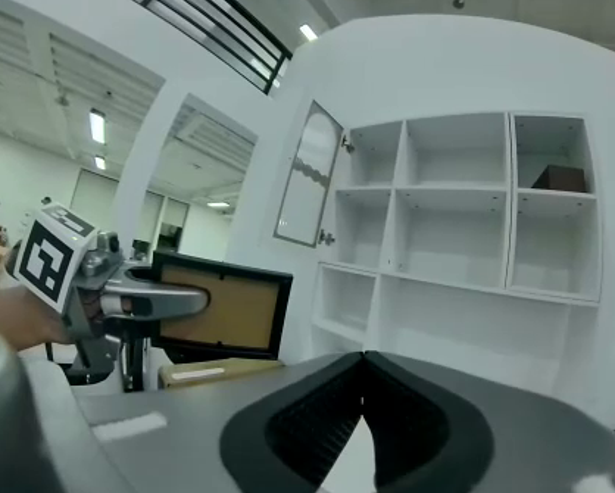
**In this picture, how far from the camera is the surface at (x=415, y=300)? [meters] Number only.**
0.86

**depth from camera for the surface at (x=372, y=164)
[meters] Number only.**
1.12

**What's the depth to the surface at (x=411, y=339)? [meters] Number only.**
0.84

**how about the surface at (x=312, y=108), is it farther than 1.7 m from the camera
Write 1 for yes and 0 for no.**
0

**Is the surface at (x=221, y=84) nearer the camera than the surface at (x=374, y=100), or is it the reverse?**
surface at (x=374, y=100)

